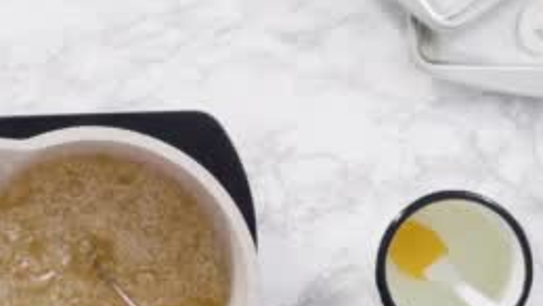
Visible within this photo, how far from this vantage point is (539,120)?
98 centimetres

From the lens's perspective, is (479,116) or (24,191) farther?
(479,116)

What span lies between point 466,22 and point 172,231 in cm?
27

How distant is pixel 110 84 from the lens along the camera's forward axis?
925 millimetres

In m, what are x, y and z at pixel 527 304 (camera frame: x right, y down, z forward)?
(0.20, 0.12, 0.97)

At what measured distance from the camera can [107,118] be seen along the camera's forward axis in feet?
2.81

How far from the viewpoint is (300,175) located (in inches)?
37.2

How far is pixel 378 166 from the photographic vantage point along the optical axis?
955mm

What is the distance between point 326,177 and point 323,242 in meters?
0.05

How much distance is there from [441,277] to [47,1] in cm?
37

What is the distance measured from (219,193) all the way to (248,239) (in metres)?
0.04

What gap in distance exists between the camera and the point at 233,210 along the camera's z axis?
0.78 meters

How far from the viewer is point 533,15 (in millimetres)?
943

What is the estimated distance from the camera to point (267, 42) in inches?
37.2

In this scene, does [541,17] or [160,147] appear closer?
[160,147]

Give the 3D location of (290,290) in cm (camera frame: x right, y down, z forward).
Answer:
(1, 11, 94)

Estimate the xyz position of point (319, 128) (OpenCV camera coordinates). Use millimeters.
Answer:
(37, -19, 949)

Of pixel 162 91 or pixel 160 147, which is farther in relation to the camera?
pixel 162 91

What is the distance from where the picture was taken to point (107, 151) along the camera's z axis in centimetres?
82

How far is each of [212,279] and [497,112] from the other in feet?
0.92

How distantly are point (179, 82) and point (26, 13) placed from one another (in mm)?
130
